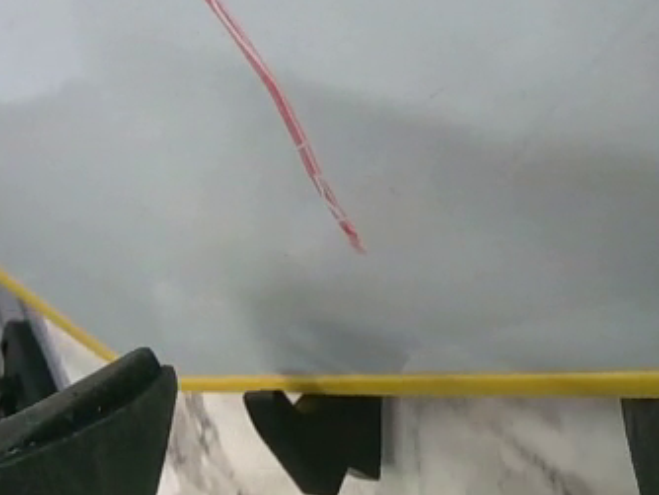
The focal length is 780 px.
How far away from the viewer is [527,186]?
0.103m

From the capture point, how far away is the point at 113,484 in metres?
0.133

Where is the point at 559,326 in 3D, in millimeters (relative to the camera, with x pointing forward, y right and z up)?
(117, 36, -12)

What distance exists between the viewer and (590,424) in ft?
0.504

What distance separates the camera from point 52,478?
0.372ft

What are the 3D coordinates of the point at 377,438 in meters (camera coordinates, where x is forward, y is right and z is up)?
(0.195, 0.012, -0.049)

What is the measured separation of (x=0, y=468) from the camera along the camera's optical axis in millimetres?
100

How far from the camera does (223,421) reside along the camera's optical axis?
27.3cm

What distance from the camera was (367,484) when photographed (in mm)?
208

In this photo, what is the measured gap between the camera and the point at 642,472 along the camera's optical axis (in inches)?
5.20

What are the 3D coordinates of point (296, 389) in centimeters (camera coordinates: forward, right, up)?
(18.0, -0.7, -3.3)

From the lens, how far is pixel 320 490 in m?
0.187
